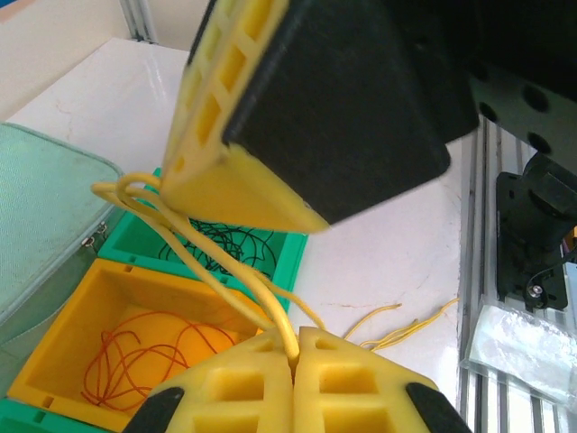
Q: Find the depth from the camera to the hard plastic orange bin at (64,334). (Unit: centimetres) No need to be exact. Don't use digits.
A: Twenty-nine centimetres.
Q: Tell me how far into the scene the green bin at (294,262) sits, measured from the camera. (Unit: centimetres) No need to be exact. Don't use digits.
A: Thirty-seven centimetres.
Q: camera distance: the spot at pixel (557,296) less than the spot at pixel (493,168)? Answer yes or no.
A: Yes.
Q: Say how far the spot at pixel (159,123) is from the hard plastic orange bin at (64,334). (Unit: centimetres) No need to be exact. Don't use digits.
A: Thirty-seven centimetres.
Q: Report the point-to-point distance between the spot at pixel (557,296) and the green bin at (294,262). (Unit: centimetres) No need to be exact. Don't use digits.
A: Thirty centimetres.
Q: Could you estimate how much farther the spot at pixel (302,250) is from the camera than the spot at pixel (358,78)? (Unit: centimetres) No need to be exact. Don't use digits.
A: Thirty-three centimetres.
